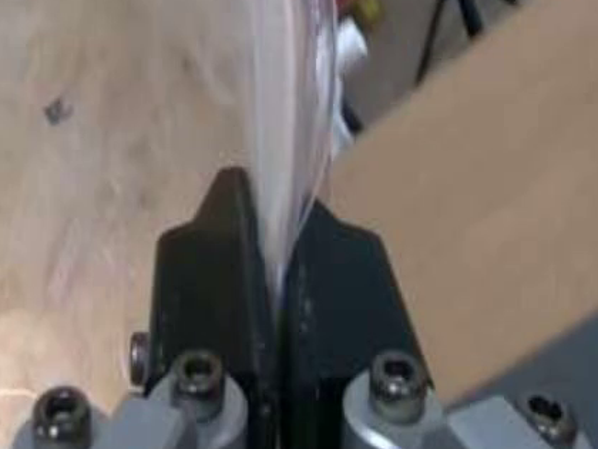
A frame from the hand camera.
Prompt: Find the real distance, not the image one, between the surface at column 583, row 120 and the surface at column 567, row 151. Give it in millimeters.
Response: 19

Prompt: What is the depth value of the surface at column 583, row 120 (millimeters)?
Response: 445

Prompt: Depth of the surface at column 444, row 271 from the viewer (millimeters)?
Response: 441

Prompt: From the camera, how far is the surface at column 567, row 151 (millimeters)?
Response: 440

